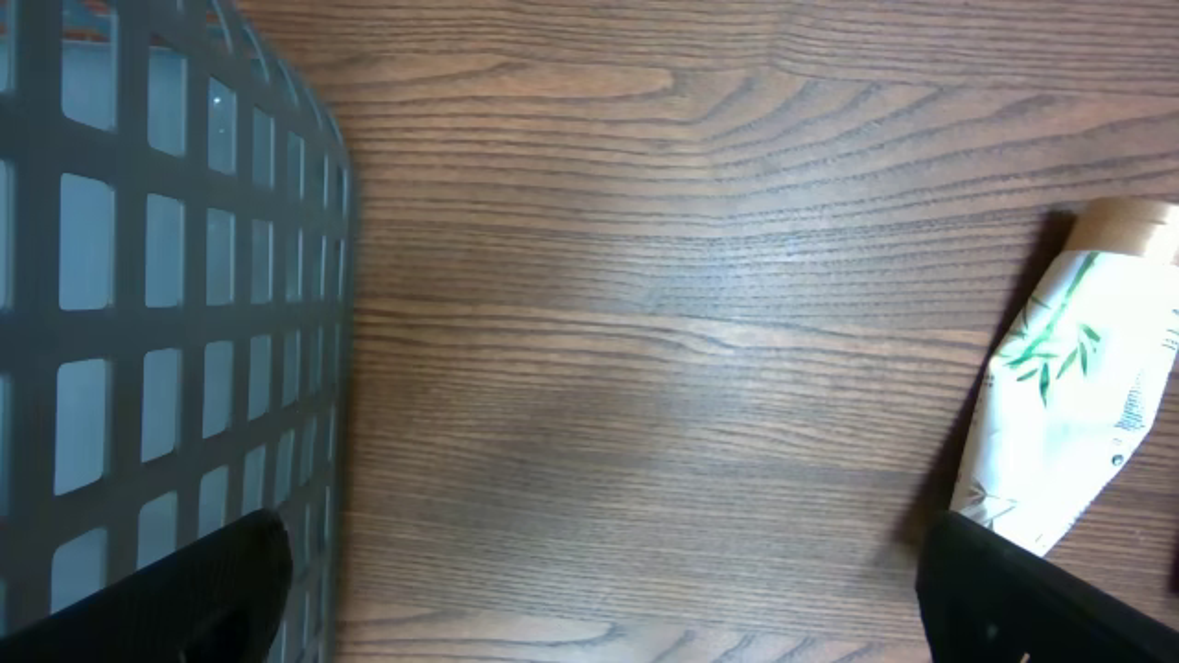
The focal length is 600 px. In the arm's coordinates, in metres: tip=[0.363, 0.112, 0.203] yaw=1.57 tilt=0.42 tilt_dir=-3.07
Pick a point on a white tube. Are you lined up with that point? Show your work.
White tube: at (1078, 367)
Spot straight below the gripper: (603, 386)
Offset right in the image ≈ 0.215 m
Offset up in the image ≈ 0.015 m
Image right, in the arm's axes = (cos(yaw), sin(yaw)) = (cos(1.57), sin(1.57)) = (0.001, 1.000)
Image up, in the arm's axes = (-sin(yaw), cos(yaw)) = (-1.000, 0.001)
Move = offset right * image right + offset up * image up = 0.215 * (0.001, 1.000) + 0.015 * (-1.000, 0.001) = (-0.015, 0.215) m
Goal = tip + move = (0.363, 0.112) + (-0.015, 0.215) = (0.348, 0.327) m
Length of the move = sqrt((-0.015)^2 + 0.215^2) = 0.216 m
Lined up (within 0.02 m)? 0.216 >= 0.02, so no
